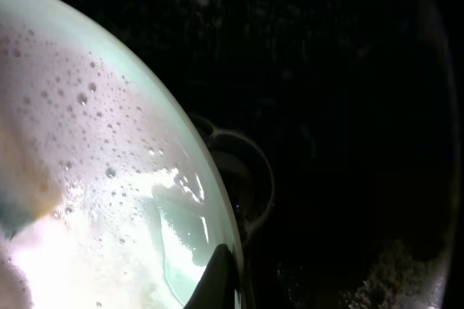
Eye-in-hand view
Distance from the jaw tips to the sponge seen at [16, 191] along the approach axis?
about 0.9 in
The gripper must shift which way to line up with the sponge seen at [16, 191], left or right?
left
